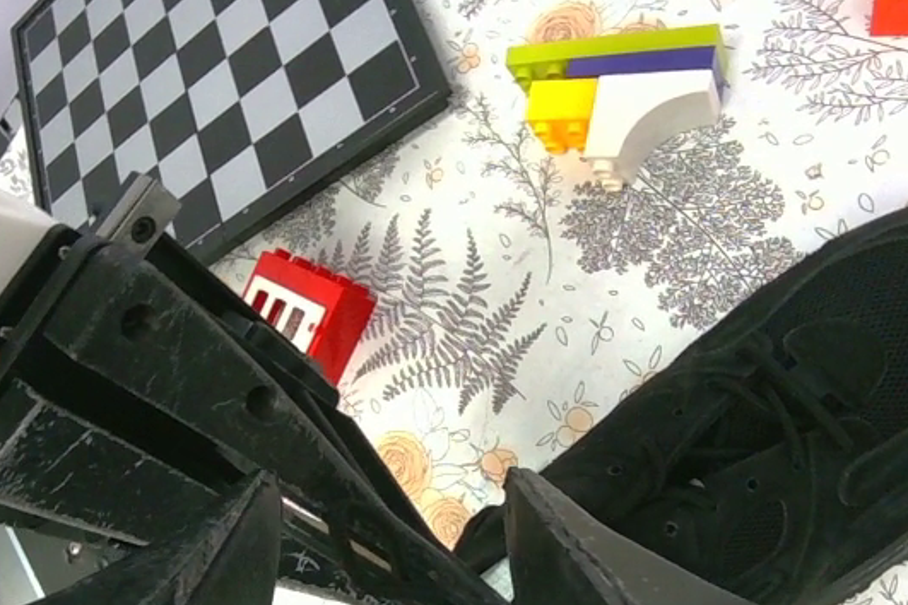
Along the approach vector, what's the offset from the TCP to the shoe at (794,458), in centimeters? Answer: About 4.8 centimeters
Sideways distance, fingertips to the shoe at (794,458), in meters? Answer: Right by 0.124 meters
